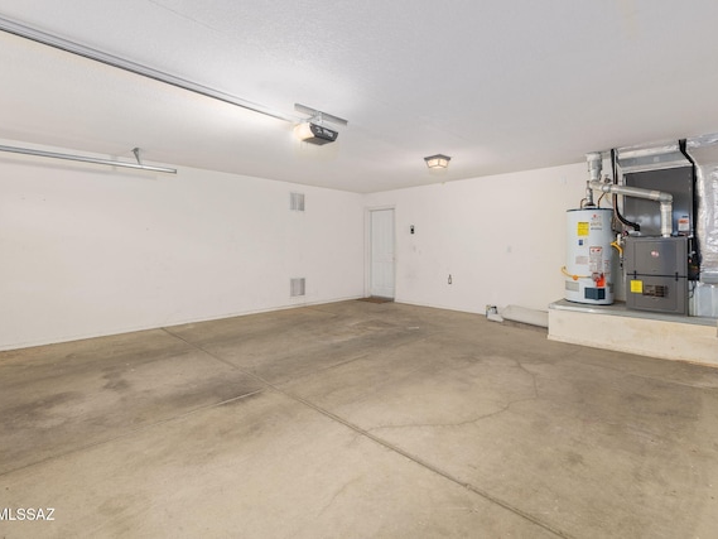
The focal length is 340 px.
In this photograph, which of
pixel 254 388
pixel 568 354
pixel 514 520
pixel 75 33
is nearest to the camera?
pixel 514 520

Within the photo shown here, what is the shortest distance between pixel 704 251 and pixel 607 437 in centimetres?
317

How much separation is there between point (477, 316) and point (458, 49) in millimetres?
4694

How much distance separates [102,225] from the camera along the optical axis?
459cm

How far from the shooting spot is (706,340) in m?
3.58

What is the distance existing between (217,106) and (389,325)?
12.3 ft

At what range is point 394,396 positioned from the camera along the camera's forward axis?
2.81m

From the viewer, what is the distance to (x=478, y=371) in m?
3.36

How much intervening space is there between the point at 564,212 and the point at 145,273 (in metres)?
6.37

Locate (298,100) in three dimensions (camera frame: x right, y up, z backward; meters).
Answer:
(-0.51, 1.42, -2.83)

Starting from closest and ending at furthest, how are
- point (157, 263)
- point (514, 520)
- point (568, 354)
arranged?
point (514, 520)
point (568, 354)
point (157, 263)

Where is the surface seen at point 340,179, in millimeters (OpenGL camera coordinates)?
(-367, 1683, -6347)

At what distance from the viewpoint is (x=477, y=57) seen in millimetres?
2232

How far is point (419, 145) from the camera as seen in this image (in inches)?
166

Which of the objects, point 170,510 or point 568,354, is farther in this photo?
point 568,354

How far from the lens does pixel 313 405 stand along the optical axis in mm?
2646

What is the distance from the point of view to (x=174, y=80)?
2.42 metres

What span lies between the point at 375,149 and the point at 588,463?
3715mm

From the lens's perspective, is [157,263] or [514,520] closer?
[514,520]

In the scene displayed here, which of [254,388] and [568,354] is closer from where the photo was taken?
[254,388]

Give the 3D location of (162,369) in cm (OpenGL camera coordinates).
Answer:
(-203, -103, -342)

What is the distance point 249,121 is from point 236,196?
282 centimetres

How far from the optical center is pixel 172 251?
5.23 metres
